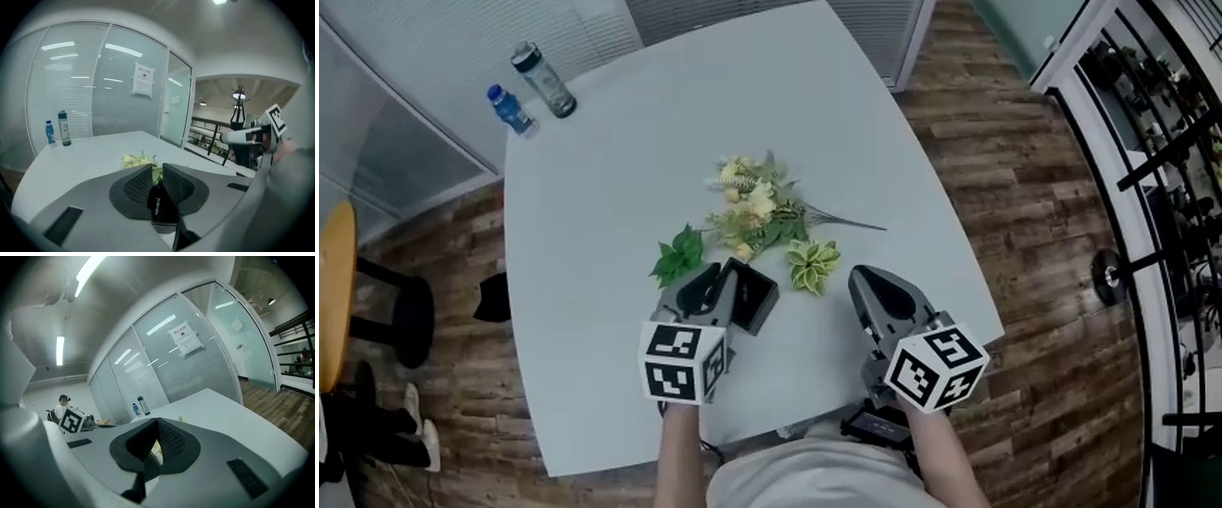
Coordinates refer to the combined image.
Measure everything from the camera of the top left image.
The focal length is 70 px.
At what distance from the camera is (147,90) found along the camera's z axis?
1.104m

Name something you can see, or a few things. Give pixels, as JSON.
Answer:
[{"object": "black marker", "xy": [157, 198]}]

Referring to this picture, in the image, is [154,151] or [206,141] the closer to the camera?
[154,151]

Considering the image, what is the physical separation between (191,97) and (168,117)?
36.38 inches

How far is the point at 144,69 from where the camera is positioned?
0.982 m

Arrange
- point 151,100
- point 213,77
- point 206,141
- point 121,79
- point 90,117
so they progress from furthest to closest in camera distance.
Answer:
1. point 206,141
2. point 213,77
3. point 151,100
4. point 121,79
5. point 90,117

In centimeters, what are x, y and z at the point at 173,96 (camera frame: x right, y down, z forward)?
(49.9, -92.4, 211.9)

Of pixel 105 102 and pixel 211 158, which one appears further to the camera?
pixel 211 158

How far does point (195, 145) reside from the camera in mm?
2197

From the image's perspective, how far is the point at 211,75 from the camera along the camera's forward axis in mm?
1433

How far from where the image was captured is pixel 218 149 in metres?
1.593

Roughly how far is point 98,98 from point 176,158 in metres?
1.067

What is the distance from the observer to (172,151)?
53.1cm

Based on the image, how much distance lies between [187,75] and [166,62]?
2.902ft

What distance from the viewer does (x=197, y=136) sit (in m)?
2.233

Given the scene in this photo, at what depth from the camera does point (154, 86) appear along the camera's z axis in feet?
3.828

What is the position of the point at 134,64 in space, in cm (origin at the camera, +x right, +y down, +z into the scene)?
(-34.3, -91.4, 87.7)

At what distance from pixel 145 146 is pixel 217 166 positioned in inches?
20.44
